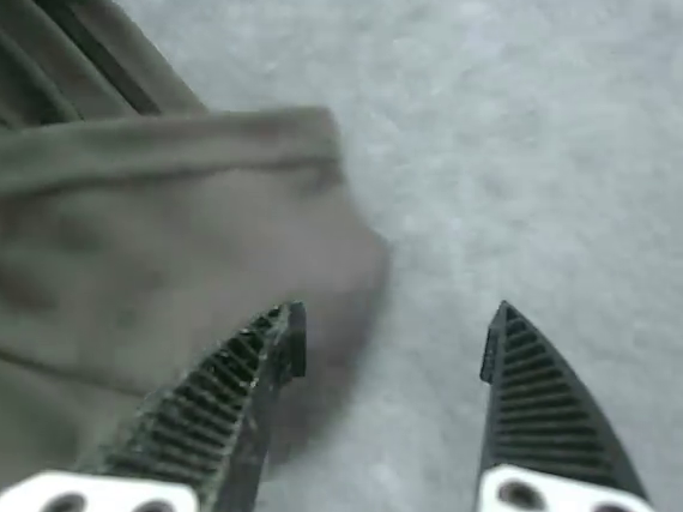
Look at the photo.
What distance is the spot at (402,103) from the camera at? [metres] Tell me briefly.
Close to 0.187 m.
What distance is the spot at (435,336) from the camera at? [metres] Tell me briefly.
Close to 0.187 m.
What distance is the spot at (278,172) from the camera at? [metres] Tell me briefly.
Close to 0.174 m.
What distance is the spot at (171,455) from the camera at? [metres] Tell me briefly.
Close to 0.086 m.
